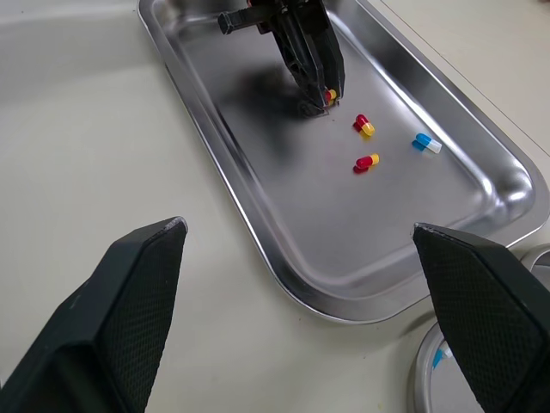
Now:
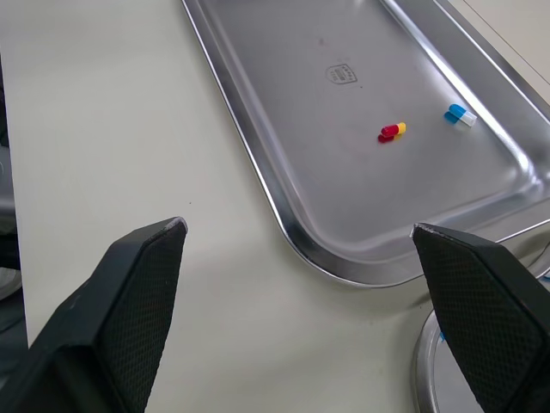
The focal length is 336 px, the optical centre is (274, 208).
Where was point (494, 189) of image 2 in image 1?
[464, 213]
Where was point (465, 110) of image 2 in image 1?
[430, 139]
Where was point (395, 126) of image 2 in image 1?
[369, 157]
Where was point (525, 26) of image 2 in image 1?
[473, 58]
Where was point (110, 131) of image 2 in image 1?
[83, 176]
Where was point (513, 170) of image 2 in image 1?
[479, 194]
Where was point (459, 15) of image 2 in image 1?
[417, 51]
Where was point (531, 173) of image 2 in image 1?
[495, 196]
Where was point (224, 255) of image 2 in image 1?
[211, 300]
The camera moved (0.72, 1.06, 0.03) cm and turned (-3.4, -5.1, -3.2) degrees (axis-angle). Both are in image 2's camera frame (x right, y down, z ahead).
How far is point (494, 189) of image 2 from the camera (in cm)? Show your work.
Same point in image 1: (464, 213)
Lens distortion: small
Without the rotation = (464, 213) rotated by (3.4, 5.1, 3.2) degrees = (506, 205)
Parallax in y = 205 − 189 = 16 px
Pixels from centre = 205 − 208 = -3 px
Depth = (focal length × move down − pixels from centre × move ahead) / parallax = (336 × 1.06 − (-3) × 0.03) / 16 = (356.16 − (-0.09)) / 16 = 356.25 / 16 = 22.3 cm
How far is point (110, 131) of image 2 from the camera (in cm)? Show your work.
Same point in image 1: (83, 176)
Lens distortion: small
Without the rotation = (83, 176) rotated by (3.4, 5.1, 3.2) degrees = (122, 148)
Parallax in y = 148 − 131 = 17 px
Pixels from centre = 148 − 208 = -60 px
Depth = (focal length × move down − pixels from centre × move ahead) / parallax = (336 × 1.06 − (-60) × 0.03) / 17 = (356.16 − (-1.8)) / 17 = 357.96 / 17 = 21.1 cm
